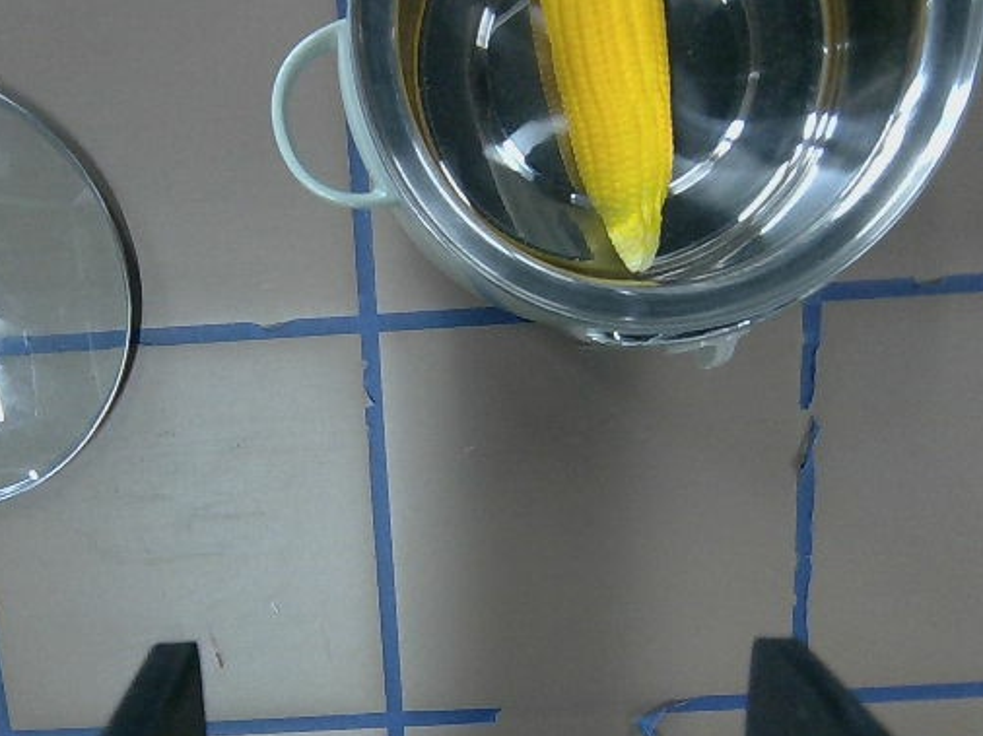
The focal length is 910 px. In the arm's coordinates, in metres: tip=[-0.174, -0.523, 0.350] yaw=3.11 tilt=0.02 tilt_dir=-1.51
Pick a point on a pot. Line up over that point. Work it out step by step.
Pot: pixel (822, 92)
Spot straight below the gripper: (445, 397)
Error right in the picture ≈ 0.170 m
Error up in the picture ≈ 0.145 m
Picture right, in the arm's axes = (cos(yaw), sin(yaw)) = (cos(3.11), sin(3.11)) = (-1.000, 0.032)
Picture up, in the arm's axes = (-sin(yaw), cos(yaw)) = (-0.032, -1.000)
Move = error right × picture right + error up × picture up = 0.170 × (-1.000, 0.032) + 0.145 × (-0.032, -1.000) = (-0.175, -0.140) m
New position = tip + move = (-0.174, -0.523) + (-0.175, -0.140) = (-0.349, -0.663) m
Length of the move = √((-0.175)² + (-0.140)²) = 0.224 m
Lined up before the move (within 0.02 m)? 0.224 ≥ 0.02, so no
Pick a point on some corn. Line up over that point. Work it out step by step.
Corn: pixel (607, 24)
Spot straight below the gripper: (445, 397)
Error right in the picture ≈ 0.068 m
Error up in the picture ≈ 0.168 m
Picture right, in the arm's axes = (cos(yaw), sin(yaw)) = (cos(3.11), sin(3.11)) = (-1.000, 0.032)
Picture up, in the arm's axes = (-sin(yaw), cos(yaw)) = (-0.032, -1.000)
Move = error right × picture right + error up × picture up = 0.068 × (-1.000, 0.032) + 0.168 × (-0.032, -1.000) = (-0.073, -0.166) m
New position = tip + move = (-0.174, -0.523) + (-0.073, -0.166) = (-0.247, -0.689) m
Length of the move = √((-0.073)² + (-0.166)²) = 0.181 m
Lined up before the move (within 0.02 m)? 0.181 ≥ 0.02, so no
